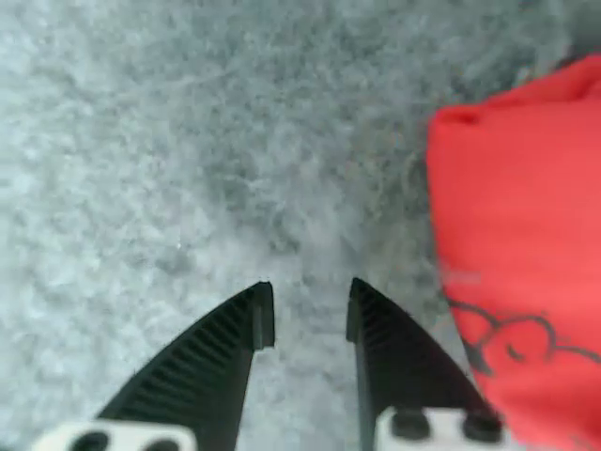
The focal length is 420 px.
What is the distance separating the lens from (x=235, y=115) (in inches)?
6.25

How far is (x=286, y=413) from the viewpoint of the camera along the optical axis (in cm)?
22.0

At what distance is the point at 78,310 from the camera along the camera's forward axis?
0.20 meters

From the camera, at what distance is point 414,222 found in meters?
0.17

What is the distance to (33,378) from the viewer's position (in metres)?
0.21

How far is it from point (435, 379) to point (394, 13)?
119mm

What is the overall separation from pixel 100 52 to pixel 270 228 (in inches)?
3.56

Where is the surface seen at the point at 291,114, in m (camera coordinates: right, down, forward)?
(-0.003, -0.042, 0.159)

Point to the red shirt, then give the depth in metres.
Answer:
(516, 236), 0.112 metres

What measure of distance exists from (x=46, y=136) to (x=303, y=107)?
0.327ft

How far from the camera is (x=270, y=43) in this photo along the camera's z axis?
0.489 ft

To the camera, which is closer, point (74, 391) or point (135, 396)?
point (135, 396)

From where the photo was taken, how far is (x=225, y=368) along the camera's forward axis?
9.8 cm

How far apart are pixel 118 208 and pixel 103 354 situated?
0.08m

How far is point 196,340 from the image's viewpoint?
4.18 inches

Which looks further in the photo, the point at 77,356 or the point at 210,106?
the point at 77,356

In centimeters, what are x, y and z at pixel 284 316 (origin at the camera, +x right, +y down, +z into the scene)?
(-0.7, 4.1, 19.5)

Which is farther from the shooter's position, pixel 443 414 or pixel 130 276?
pixel 130 276
